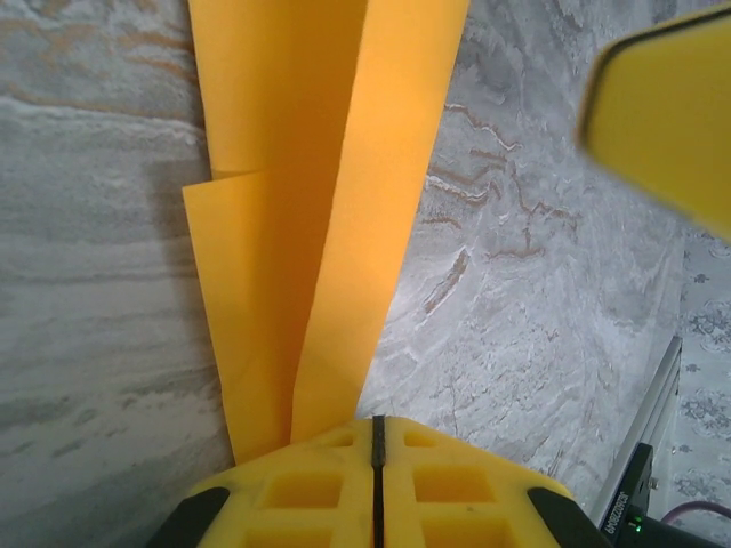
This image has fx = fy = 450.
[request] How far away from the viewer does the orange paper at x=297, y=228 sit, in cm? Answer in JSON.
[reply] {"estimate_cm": 7.0}
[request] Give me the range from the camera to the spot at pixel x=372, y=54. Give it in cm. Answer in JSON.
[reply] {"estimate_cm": 6.6}
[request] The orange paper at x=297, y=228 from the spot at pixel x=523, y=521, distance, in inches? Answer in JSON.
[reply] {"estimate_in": 2.0}
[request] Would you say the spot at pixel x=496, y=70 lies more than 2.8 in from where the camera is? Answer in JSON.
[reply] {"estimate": true}
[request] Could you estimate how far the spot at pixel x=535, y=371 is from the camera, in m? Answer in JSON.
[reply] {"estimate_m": 0.177}
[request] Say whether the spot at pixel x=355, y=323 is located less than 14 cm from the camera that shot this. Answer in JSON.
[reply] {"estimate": true}
